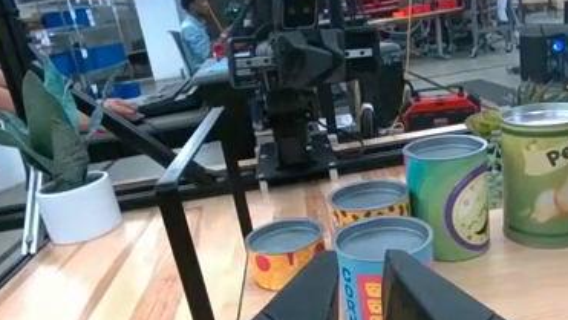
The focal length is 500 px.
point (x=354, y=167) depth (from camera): 78.0 cm
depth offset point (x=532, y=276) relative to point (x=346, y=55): -27.4 cm
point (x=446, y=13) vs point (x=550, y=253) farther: Point (x=446, y=13)
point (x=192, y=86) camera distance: 127.4 cm
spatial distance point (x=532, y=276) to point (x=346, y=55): 35.8 cm
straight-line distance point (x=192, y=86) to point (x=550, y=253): 103.9 cm
